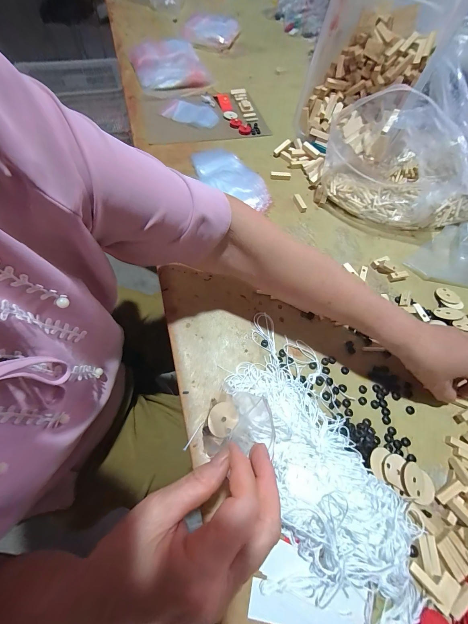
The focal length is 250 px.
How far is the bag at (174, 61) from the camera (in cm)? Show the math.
Endpoints: (134, 69), (203, 64)
True size ≈ 19.3 cm
Size in the image = √((203 − 134)² + (69 − 64)²) = 69 px
Distance = focal length × true size ÷ size in the image = 250 × 19.3 ÷ 69 = 69.9 cm
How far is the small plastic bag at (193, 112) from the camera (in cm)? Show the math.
Endpoints: (166, 107), (219, 120)
True size ≈ 13.2 cm
Size in the image = √((219 − 166)² + (120 − 107)²) = 55 px
Distance = focal length × true size ÷ size in the image = 250 × 13.2 ÷ 55 = 60.0 cm
